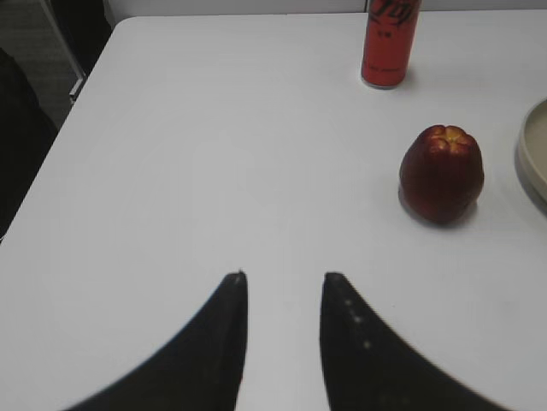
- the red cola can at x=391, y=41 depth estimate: 46.6 centimetres
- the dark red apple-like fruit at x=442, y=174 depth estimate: 34.4 centimetres
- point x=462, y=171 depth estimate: 34.1 centimetres
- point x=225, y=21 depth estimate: 61.8 centimetres
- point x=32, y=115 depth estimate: 93.9 centimetres
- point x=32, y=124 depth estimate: 93.2 centimetres
